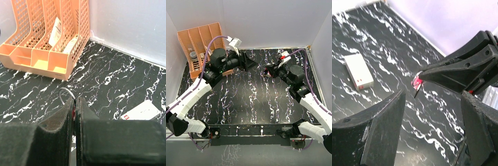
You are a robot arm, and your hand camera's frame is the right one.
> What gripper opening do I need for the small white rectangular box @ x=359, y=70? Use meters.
~0.058m
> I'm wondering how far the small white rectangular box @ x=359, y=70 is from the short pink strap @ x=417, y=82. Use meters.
~0.304m
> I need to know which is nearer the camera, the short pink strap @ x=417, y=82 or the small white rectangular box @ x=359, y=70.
The short pink strap
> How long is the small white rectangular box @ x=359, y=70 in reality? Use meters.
~0.123m
